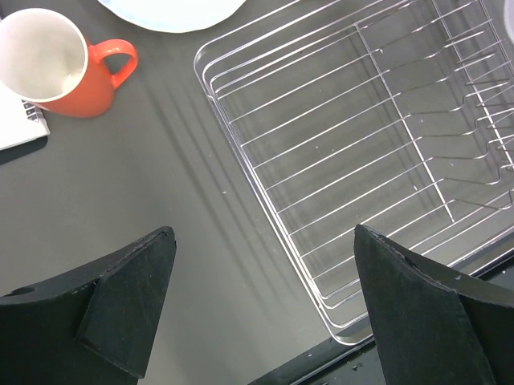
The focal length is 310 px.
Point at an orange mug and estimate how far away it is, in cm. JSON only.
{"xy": [50, 66], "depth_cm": 33.6}
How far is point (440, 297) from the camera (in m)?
0.07
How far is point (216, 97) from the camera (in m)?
0.39
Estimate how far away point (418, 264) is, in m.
0.09
